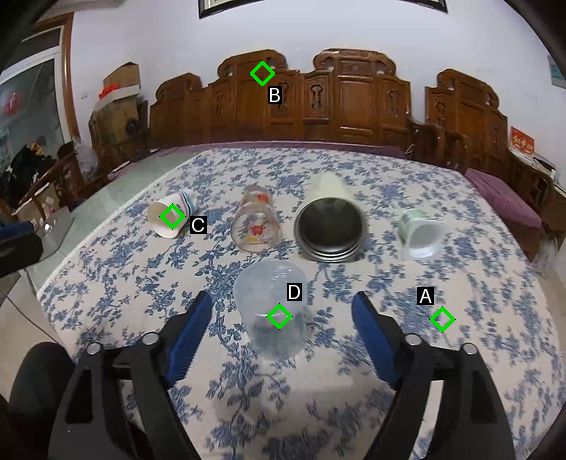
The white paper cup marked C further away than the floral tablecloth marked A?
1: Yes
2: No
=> 1
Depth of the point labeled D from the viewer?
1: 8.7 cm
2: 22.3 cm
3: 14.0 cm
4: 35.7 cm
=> 3
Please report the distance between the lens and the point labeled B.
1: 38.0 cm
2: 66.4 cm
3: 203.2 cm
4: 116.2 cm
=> 4
